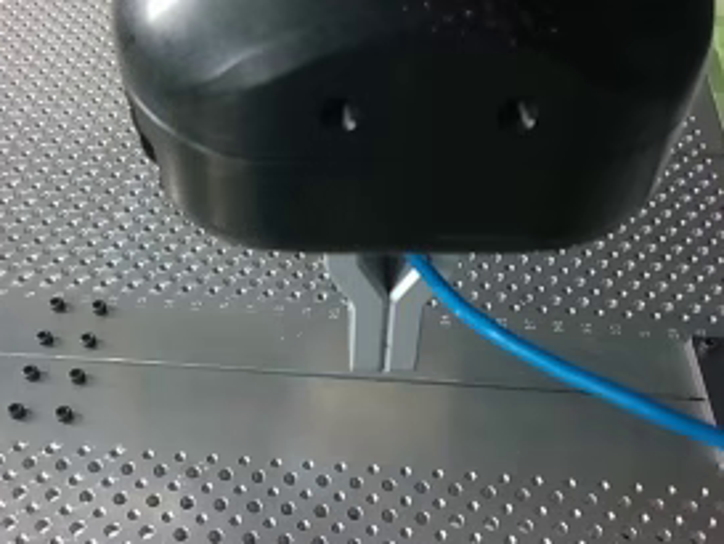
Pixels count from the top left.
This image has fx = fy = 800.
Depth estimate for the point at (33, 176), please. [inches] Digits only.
26
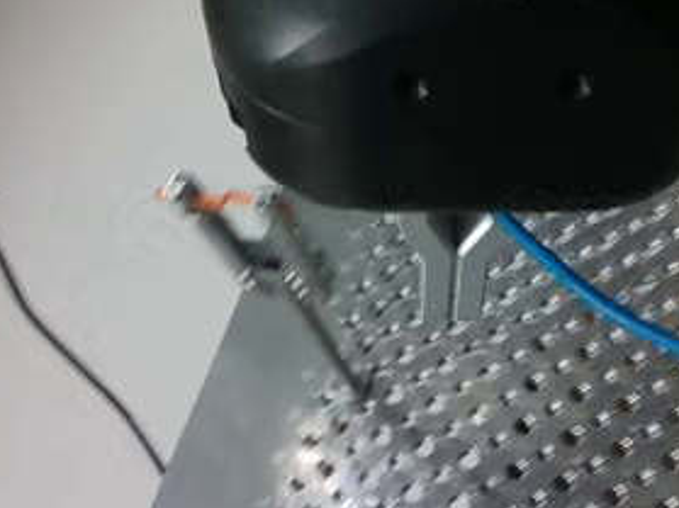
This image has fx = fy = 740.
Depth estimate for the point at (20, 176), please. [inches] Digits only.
19
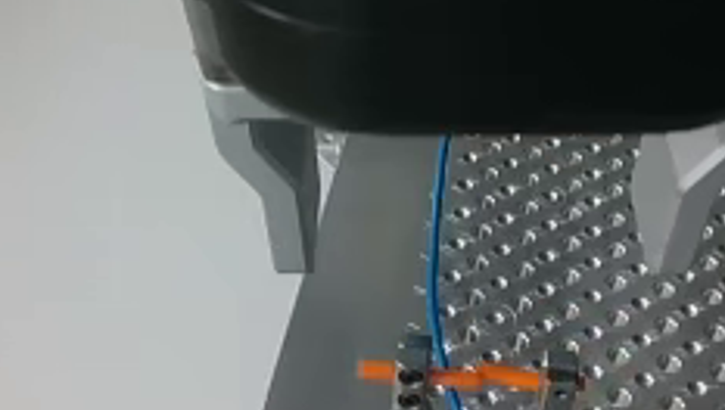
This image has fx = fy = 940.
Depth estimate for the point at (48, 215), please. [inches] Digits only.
51
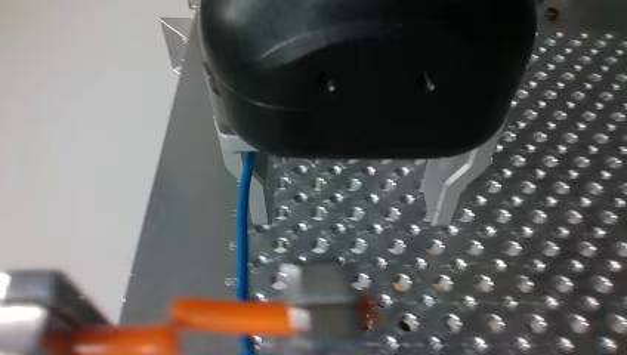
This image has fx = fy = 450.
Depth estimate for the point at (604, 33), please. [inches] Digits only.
14
